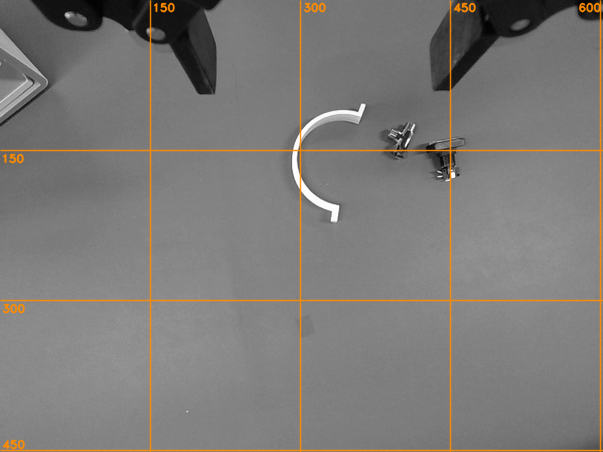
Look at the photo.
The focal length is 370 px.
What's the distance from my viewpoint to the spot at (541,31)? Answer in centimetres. 62.1cm
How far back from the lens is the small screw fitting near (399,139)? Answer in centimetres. 57.7cm
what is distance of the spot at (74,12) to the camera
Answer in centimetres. 9.2cm
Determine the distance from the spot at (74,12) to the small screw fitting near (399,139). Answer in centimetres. 53.7cm
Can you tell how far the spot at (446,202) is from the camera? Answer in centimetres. 58.4cm
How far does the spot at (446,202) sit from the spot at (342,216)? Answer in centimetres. 16.9cm
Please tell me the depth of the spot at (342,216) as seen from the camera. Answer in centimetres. 57.7cm
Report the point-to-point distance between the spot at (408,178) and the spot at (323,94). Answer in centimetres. 19.4cm
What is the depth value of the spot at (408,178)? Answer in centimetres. 58.7cm
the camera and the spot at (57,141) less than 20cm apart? no
